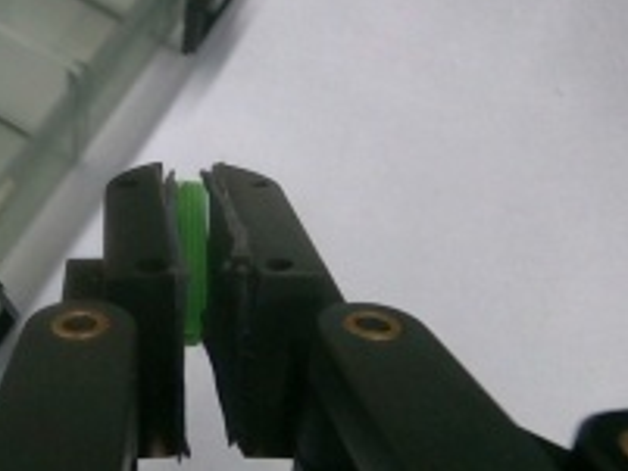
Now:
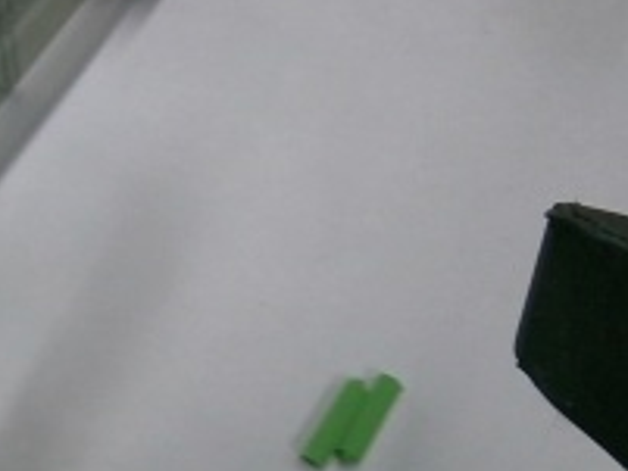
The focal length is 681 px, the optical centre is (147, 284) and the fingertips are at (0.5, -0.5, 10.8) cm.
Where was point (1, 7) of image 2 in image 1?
[81, 86]
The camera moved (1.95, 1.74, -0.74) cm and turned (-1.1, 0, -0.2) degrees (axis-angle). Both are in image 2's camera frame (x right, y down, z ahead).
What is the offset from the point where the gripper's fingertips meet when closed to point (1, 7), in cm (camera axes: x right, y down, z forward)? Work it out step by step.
Same point in image 1: (81, 86)
Lens distortion: small
Without the rotation = (81, 86) rotated by (1.1, 0, 0.2) degrees = (81, 72)
Shift in x = 81 - 1 = 80 px
Pixels from centre = 81 - 147 = -66 px
Depth = (focal length · move right - pixels from centre · move ahead) / shift = (681 · 1.95 - (-66) · (-0.74)) / 80 = (1327.95 - 48.84) / 80 = 1279.11 / 80 = 16.0 cm
Right of the camera = (x - centre x) · depth / focal length = (1 - 147) · 16.0 / 681 = -3.4 cm
Down from the camera = (y - centre y) · depth / focal length = (7 - 284) · 16.0 / 681 = -6.5 cm
From the fingertips = (right, down, depth) - fingertips = (-3.4, -6.5, 16.0) - (0.5, -0.5, 10.8) = (-3.9, -6.0, 5.2) cm
Between the fingers? no
